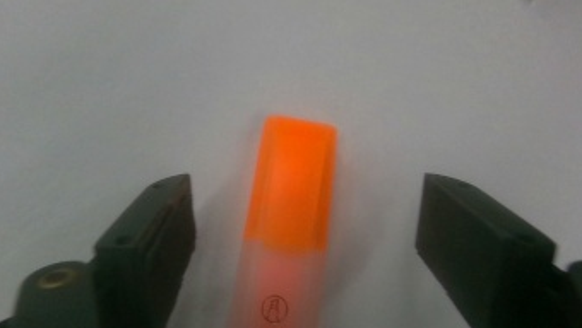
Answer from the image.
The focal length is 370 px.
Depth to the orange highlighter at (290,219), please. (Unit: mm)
106 mm
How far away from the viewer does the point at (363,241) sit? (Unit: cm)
12.4 cm
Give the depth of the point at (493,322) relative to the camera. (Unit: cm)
7.2 cm
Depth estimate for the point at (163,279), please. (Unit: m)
0.072 m
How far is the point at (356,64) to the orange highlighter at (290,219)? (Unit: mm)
71 mm
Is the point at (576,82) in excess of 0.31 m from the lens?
no
